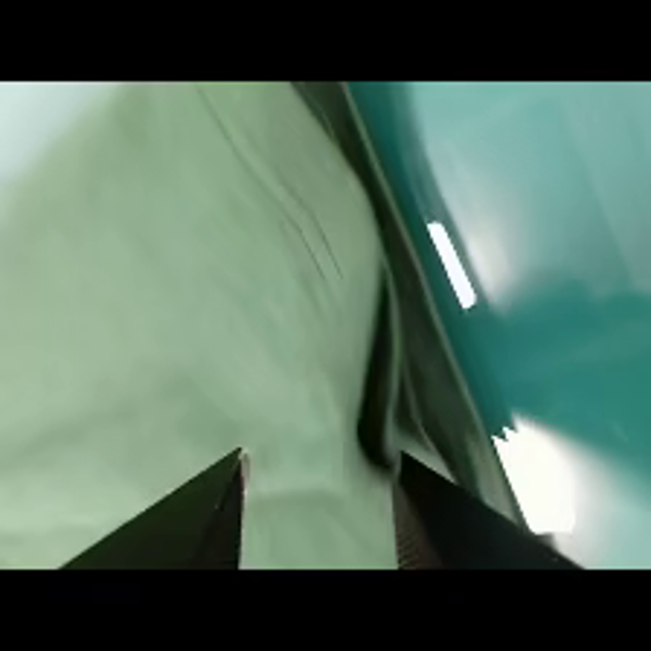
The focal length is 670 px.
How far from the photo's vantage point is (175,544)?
0.11 m

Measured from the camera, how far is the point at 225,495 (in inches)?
5.48

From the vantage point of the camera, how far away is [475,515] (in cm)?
12.3

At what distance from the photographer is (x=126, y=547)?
0.369ft
